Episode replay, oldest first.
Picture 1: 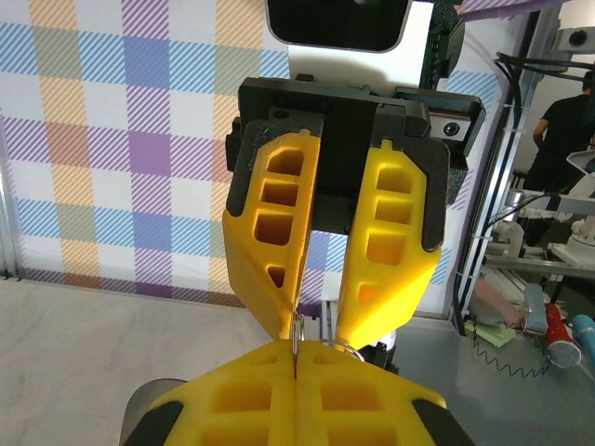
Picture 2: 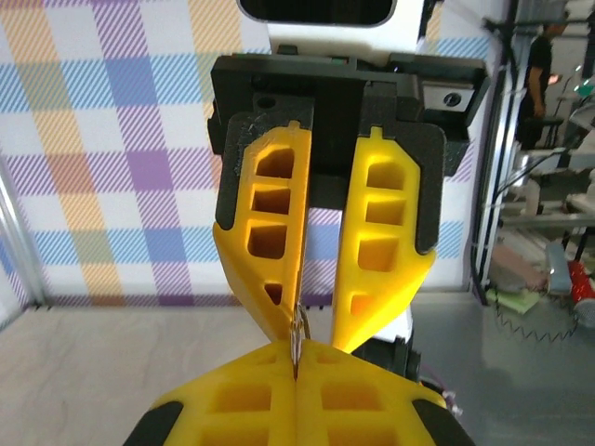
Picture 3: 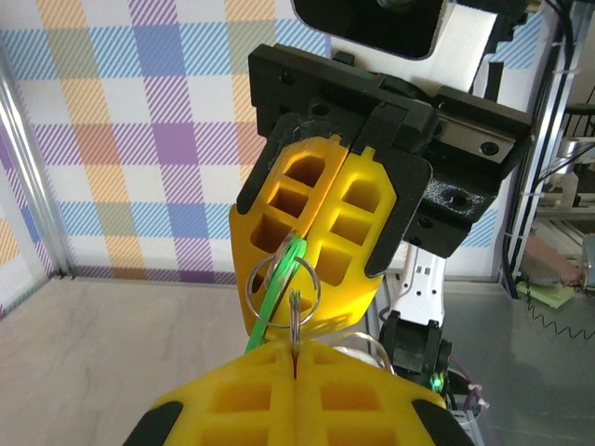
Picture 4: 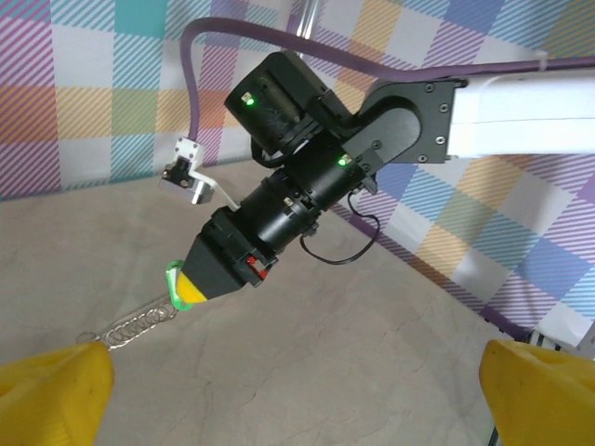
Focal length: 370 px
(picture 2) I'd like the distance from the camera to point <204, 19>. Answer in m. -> 0.64 m.
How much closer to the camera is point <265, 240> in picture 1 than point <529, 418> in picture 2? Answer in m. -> 0.41 m.
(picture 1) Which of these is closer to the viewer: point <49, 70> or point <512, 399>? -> Point <512, 399>.
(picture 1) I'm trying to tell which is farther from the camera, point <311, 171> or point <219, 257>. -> Point <219, 257>.
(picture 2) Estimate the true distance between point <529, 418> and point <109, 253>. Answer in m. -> 0.87 m.
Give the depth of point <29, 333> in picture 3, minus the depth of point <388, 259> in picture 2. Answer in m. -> 0.57 m.
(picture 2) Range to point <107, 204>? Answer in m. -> 0.81 m.
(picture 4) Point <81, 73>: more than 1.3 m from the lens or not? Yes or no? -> No.
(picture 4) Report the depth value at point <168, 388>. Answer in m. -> 0.40 m.
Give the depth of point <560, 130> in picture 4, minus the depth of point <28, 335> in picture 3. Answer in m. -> -0.43 m.
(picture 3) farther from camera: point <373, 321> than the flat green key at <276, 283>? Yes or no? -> Yes.
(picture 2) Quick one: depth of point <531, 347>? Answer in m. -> 0.65 m.
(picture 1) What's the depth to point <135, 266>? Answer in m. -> 0.85 m.
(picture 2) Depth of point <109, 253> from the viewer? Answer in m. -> 0.85 m.
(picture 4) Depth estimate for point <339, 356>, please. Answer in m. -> 0.50 m.
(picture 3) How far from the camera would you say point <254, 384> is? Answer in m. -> 0.07 m.
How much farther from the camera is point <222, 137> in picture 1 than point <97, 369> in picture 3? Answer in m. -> 0.14 m.
